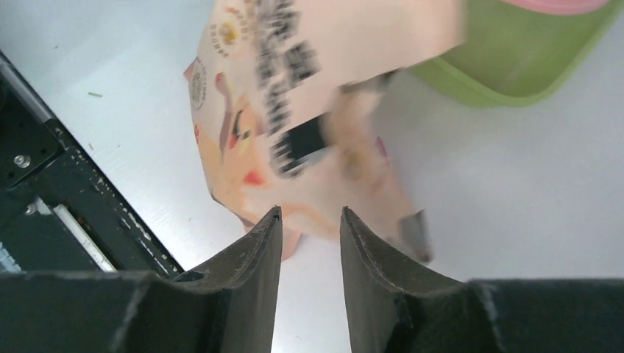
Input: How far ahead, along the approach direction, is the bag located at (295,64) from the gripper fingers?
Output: 85 mm
